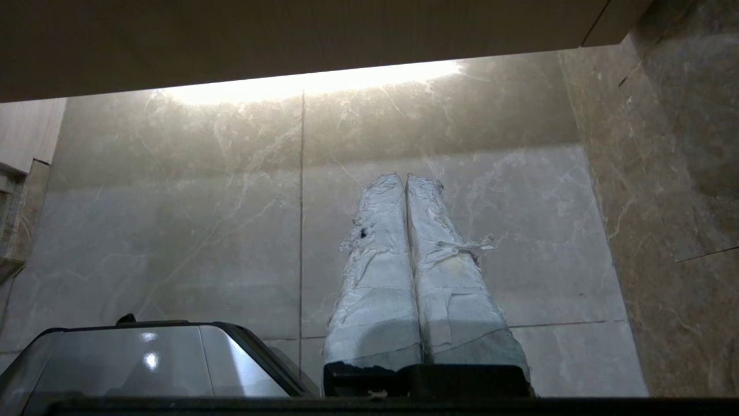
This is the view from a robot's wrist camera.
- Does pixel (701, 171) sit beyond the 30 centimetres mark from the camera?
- Yes.
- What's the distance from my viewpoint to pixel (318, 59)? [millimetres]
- 559 millimetres.
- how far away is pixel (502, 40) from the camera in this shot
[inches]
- 21.2 inches.
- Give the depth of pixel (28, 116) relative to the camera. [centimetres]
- 77.1 centimetres.
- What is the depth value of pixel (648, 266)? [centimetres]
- 56.9 centimetres.
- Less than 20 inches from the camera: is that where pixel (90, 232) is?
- No.
